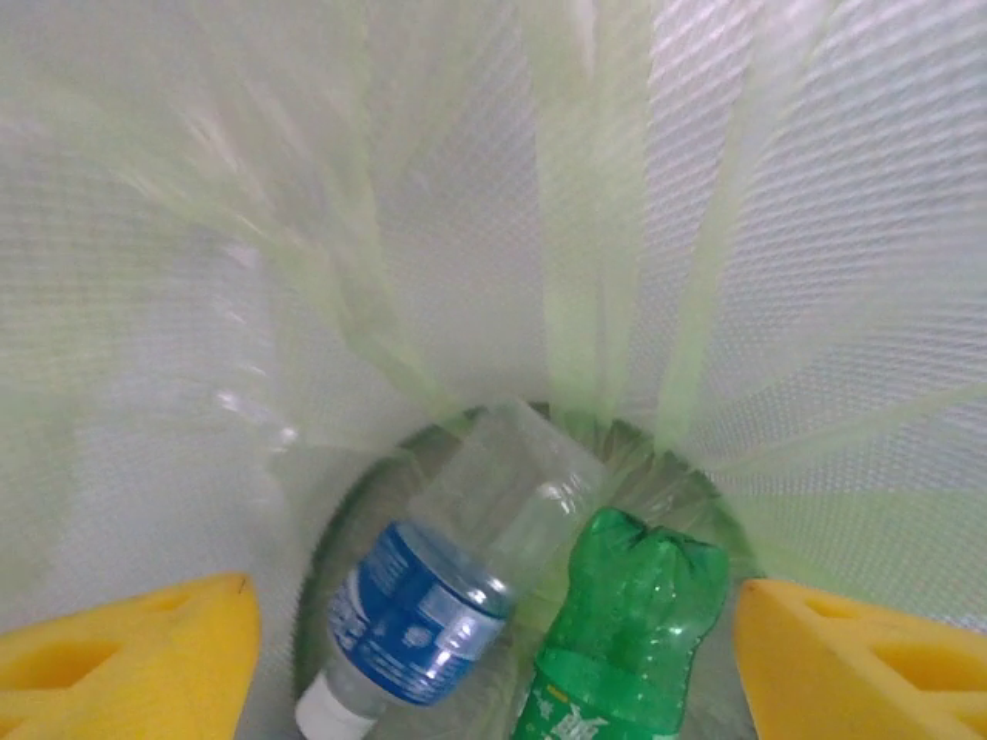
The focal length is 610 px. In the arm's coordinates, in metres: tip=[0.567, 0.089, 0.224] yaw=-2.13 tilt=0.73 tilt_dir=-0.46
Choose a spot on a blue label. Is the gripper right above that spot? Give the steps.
Blue label: at (412, 635)
Going straight down, the gripper lands at: (533, 578)
Offset right in the image ≈ -0.044 m
Offset up in the image ≈ -0.020 m
Image right, in the arm's axes = (cos(yaw), sin(yaw)) = (cos(-2.13), sin(-2.13)) = (-0.531, -0.848)
Image up, in the arm's axes = (-sin(yaw), cos(yaw)) = (0.848, -0.531)
Move = offset right × image right + offset up × image up = -0.044 × (-0.531, -0.848) + (-0.020) × (0.848, -0.531) = (0.006, 0.048) m
New position = tip + move = (0.567, 0.089) + (0.006, 0.048) = (0.573, 0.137) m
Distance to move = √(0.006² + 0.048²) = 0.048 m
Lined up (within 0.02 m)? 0.048 ≥ 0.02, so no
